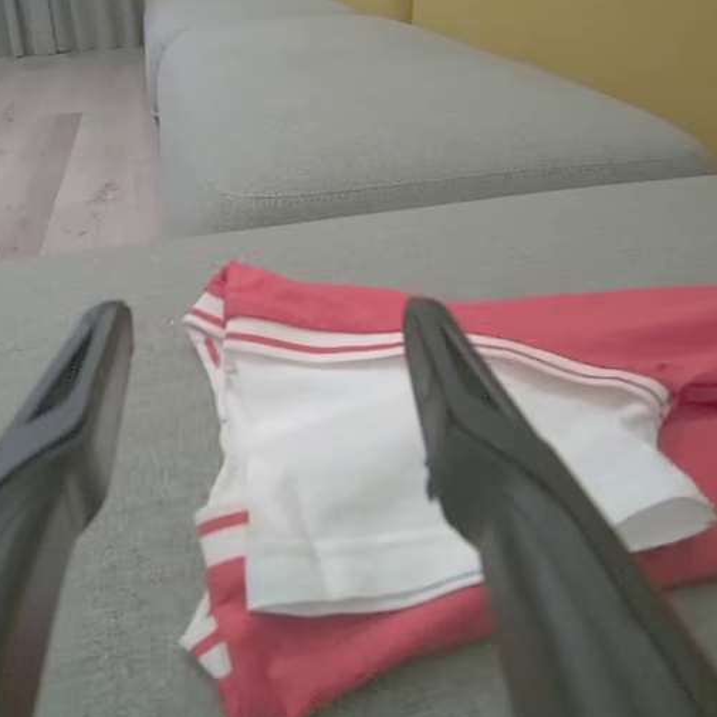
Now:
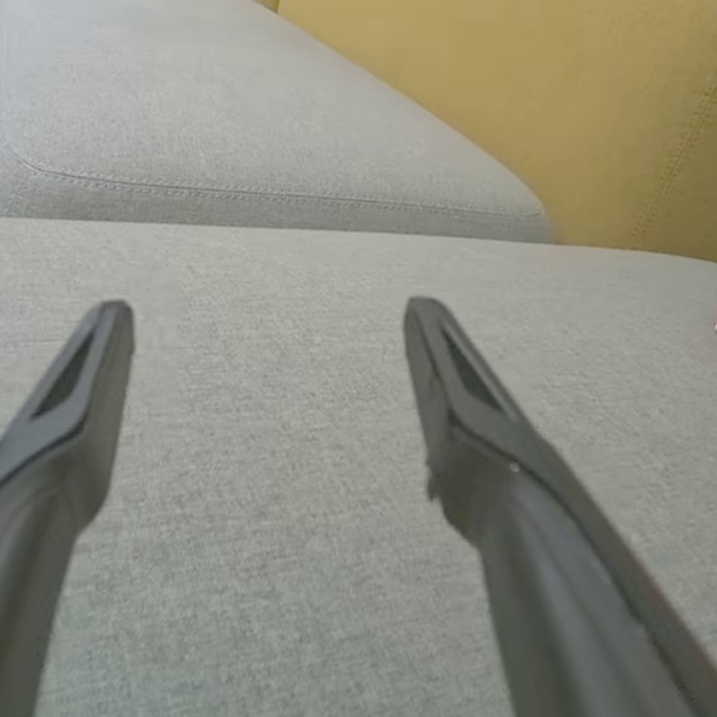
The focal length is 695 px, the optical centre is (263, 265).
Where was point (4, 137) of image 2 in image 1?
[206, 178]
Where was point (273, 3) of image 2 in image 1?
[406, 16]
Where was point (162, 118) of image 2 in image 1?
[326, 138]
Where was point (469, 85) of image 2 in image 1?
[608, 48]
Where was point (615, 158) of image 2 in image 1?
out of view
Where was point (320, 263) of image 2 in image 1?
[471, 220]
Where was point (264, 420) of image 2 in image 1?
hidden
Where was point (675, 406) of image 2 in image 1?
out of view
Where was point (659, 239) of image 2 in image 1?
out of view
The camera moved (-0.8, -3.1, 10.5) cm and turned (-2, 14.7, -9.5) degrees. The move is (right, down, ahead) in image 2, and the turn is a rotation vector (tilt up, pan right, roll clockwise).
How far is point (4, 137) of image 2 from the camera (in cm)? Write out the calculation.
Match in image 1: (206, 178)
Lens distortion: small
Without the rotation = (206, 178) rotated by (2, -14.7, 9.5) degrees = (37, 124)
Parallax in x = 37 - 4 = 33 px
Pixels from centre = 37 - 263 = -226 px
Depth = (focal length · move right - pixels from centre · move ahead) / parallax = (695 · (-0.8) - (-226) · 10.5) / 33 = (-556 - (-2373)) / 33 = 1817 / 33 = 55.1 cm
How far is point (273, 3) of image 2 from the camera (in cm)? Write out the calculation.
Match in image 1: (406, 16)
Lens distortion: small
Without the rotation = (406, 16) rotated by (2, -14.7, 9.5) degrees = (268, 7)
Parallax in x = 268 - 273 = -5 px, too small to triangulate
Depth by eye ≈ 157.3 cm
